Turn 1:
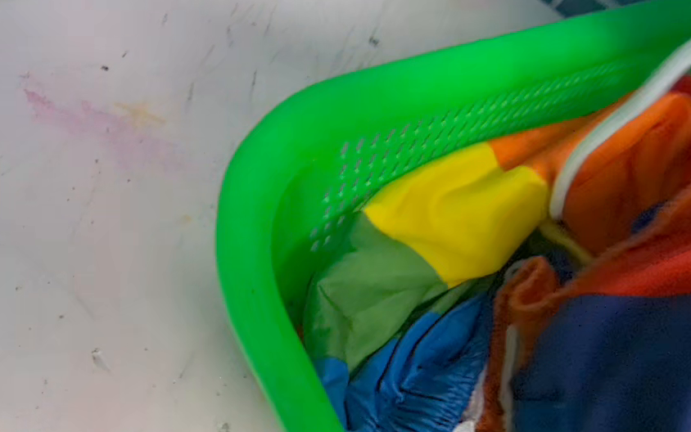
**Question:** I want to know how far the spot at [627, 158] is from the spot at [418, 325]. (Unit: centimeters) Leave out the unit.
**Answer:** 11.5

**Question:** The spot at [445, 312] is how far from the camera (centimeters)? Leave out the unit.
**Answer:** 24.6

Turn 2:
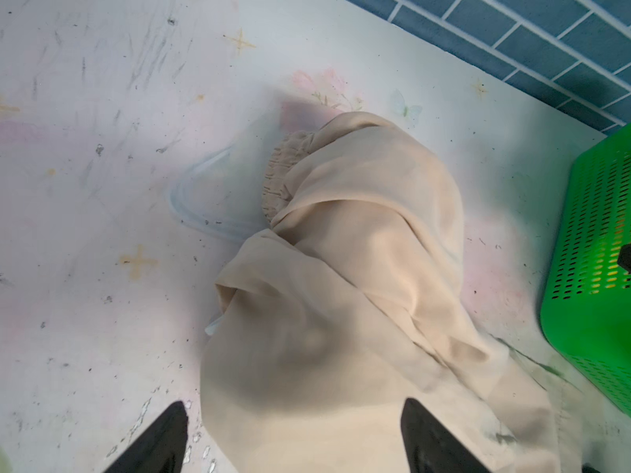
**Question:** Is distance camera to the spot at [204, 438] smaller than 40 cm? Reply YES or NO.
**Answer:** YES

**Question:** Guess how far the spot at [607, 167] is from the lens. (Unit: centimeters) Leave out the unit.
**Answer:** 40.4

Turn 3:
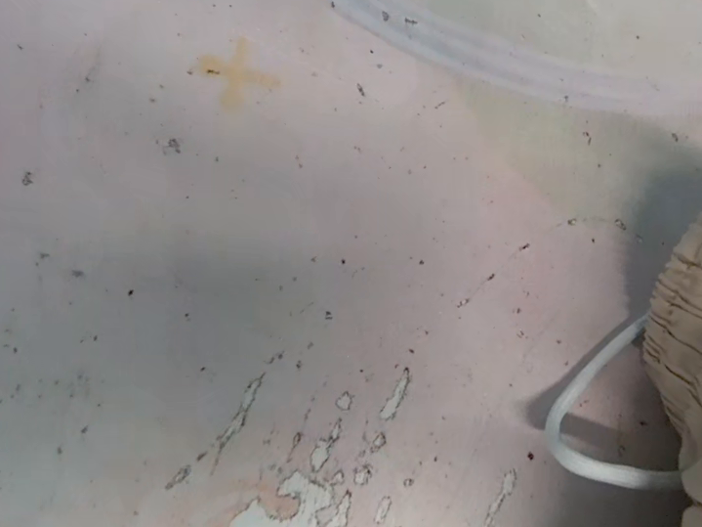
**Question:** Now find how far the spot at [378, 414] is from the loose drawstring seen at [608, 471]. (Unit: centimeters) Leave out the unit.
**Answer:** 8.3

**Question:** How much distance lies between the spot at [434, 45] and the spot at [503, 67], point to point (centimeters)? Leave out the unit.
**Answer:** 2.7

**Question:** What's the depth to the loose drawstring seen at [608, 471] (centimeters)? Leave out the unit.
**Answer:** 21.1

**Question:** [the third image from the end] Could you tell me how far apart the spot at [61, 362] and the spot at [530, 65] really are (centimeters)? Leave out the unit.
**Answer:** 22.0

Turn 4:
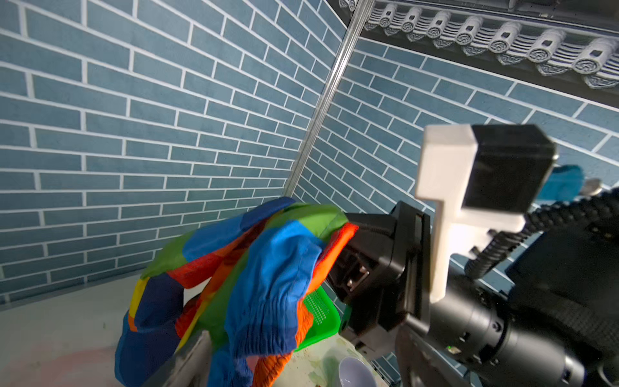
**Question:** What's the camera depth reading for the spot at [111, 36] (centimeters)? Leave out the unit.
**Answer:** 36.6

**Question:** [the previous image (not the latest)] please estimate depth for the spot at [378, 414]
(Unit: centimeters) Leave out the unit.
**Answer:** 20.4

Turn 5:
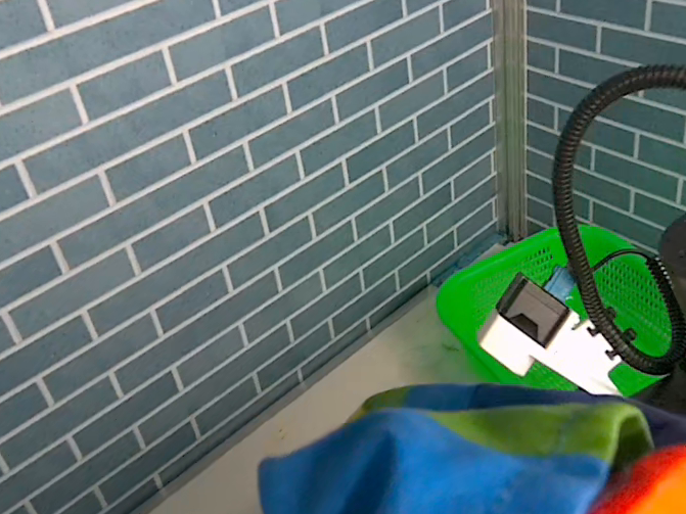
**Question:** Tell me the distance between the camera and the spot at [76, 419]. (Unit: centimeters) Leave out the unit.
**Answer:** 73.6

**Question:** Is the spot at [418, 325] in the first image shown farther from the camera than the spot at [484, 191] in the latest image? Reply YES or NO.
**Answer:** NO

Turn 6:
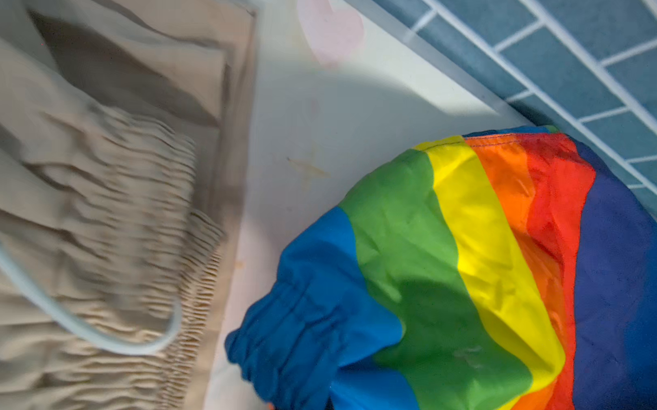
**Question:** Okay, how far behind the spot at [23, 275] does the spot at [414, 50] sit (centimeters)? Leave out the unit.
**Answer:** 15.3

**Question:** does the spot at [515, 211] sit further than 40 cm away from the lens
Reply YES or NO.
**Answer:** NO

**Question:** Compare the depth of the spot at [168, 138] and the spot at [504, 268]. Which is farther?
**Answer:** spot at [504, 268]

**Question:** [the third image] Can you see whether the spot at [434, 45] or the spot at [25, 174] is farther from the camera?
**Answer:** spot at [434, 45]

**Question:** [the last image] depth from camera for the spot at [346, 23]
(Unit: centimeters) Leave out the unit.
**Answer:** 20.6

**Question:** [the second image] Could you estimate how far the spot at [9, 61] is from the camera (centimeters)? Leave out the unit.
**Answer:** 18.3

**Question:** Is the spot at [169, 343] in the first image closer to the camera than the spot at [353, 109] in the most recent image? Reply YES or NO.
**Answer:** NO

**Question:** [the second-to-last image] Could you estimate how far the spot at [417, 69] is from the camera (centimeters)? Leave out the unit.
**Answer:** 88.1

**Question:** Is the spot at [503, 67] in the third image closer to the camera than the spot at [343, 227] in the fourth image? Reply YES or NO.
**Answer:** NO

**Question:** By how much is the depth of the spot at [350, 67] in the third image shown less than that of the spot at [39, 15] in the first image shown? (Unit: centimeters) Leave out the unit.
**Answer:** 5.4

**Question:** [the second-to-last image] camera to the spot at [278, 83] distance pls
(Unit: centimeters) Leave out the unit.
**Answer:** 74.5

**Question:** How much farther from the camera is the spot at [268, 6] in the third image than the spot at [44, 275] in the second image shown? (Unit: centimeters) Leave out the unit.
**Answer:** 6.9

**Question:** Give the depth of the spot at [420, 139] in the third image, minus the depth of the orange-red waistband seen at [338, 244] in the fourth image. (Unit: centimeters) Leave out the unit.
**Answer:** 9.3

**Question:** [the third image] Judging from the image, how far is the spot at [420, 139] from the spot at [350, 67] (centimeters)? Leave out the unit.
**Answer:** 3.3

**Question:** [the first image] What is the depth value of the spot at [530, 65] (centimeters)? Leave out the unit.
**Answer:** 23.1

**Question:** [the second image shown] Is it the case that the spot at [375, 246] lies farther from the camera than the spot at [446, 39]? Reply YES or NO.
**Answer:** NO

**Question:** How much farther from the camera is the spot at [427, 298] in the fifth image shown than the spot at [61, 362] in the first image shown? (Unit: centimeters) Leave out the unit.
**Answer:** 79.3

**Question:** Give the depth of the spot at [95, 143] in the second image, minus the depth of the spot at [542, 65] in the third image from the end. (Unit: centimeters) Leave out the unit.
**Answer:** -28.8

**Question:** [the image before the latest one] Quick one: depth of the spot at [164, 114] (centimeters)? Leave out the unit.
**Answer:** 66.9

